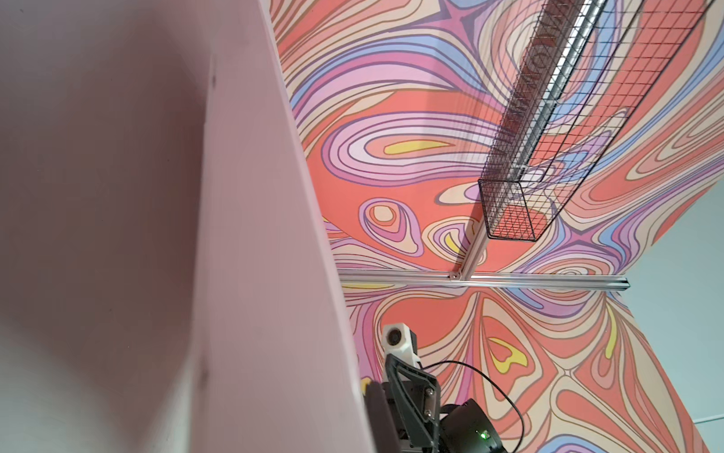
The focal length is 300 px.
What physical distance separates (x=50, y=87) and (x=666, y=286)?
134.7 centimetres

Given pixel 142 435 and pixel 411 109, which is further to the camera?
pixel 411 109

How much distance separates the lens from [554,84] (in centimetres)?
50.2

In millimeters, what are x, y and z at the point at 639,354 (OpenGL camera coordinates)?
(770, -333, -845)

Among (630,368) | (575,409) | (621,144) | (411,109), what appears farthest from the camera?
(630,368)

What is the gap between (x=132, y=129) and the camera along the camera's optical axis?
0.596 ft

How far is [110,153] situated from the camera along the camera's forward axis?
166 millimetres

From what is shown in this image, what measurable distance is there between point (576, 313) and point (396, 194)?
0.67 m

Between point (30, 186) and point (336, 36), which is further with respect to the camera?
point (336, 36)

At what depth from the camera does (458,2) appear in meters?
0.46

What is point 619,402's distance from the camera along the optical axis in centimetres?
77.4

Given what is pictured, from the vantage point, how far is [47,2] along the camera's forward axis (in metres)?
0.14

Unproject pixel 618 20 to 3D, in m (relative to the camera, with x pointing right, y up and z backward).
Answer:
(0.379, 0.285, -0.457)

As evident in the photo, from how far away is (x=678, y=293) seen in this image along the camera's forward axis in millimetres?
905

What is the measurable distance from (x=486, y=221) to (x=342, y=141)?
12.78 inches

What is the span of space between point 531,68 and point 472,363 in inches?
26.80

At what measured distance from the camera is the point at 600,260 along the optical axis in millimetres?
935

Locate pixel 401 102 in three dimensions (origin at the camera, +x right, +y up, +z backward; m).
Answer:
(0.074, 0.218, -0.573)

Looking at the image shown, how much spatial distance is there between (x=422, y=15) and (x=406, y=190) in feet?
1.14

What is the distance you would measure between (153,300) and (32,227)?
85 millimetres

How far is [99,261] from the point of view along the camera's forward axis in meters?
0.16

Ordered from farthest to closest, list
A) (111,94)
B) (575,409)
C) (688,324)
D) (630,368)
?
1. (688,324)
2. (630,368)
3. (575,409)
4. (111,94)

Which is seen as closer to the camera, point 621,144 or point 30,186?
point 30,186
